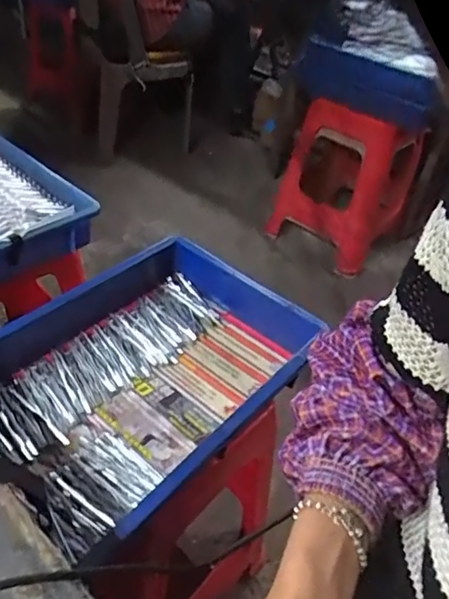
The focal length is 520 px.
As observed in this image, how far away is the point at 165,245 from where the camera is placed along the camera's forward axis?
768 mm

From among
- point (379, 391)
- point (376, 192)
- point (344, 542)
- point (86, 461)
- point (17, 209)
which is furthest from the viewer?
point (376, 192)

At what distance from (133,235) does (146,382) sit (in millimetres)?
1034

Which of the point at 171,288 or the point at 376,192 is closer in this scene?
the point at 171,288

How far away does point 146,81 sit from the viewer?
70.97 inches

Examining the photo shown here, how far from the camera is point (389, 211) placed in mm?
1691

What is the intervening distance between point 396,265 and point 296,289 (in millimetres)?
356

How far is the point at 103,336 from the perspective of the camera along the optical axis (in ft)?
2.31

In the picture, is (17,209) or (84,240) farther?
(84,240)

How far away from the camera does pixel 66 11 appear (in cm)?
205.6

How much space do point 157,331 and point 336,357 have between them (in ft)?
1.11

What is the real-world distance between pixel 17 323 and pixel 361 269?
1.30 metres

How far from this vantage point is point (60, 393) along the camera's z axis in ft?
2.06

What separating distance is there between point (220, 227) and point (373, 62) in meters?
0.72

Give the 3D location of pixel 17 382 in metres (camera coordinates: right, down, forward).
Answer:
(-0.251, 0.100, 0.630)

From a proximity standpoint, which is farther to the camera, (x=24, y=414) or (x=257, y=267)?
(x=257, y=267)

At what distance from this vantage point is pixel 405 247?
1.77m

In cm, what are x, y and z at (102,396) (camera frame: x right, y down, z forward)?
(-14.9, 11.9, 63.8)

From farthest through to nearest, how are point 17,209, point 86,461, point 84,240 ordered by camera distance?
point 84,240, point 17,209, point 86,461

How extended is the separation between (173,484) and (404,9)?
1595 millimetres

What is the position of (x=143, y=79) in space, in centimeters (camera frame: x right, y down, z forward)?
(-28.2, -76.5, 178.9)

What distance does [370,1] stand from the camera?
153.0cm

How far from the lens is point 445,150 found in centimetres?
169.4
